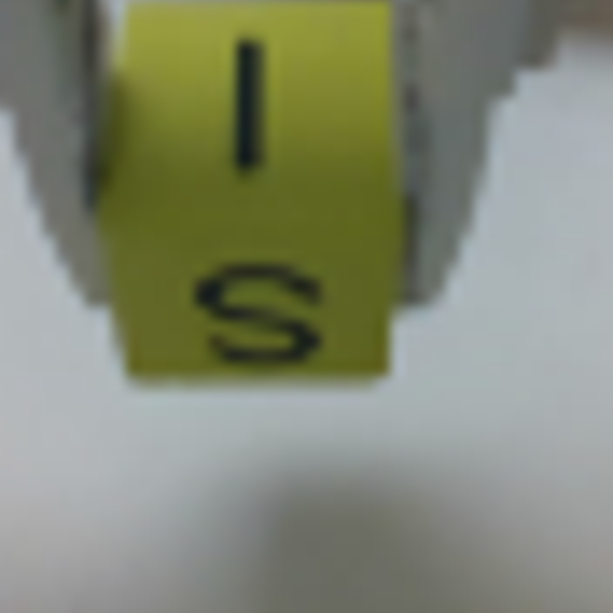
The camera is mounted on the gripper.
Point (424, 452) has a depth from the camera of 27.4 cm.
The z-distance from the camera to point (341, 508) is 26.6 cm.
The scene depth at point (522, 494) is 26.8 cm.
The actual distance between point (480, 606) and point (341, 508) is close to 3.0 cm.
Comparing point (494, 271) with point (480, 606), the nearer to the camera is point (480, 606).
The scene depth at point (410, 564) is 25.9 cm.
